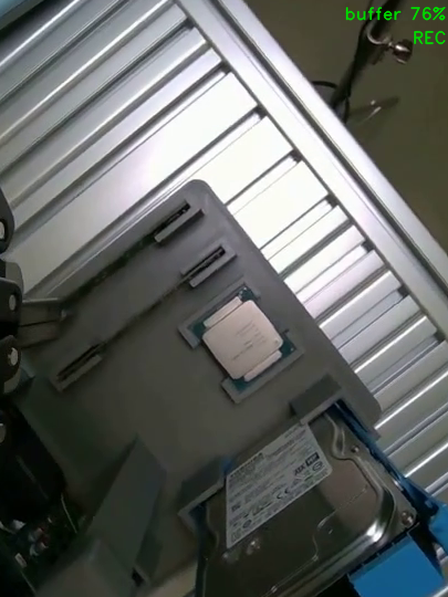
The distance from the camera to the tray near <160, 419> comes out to 300 mm.
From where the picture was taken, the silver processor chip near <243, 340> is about 284 mm away.
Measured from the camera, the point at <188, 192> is 273 mm away.
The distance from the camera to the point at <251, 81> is 299 mm.
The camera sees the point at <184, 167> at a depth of 304 mm.
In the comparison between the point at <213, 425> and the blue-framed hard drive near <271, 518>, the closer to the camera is the blue-framed hard drive near <271, 518>.
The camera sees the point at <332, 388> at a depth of 271 mm.
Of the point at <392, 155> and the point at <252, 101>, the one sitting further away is the point at <392, 155>.
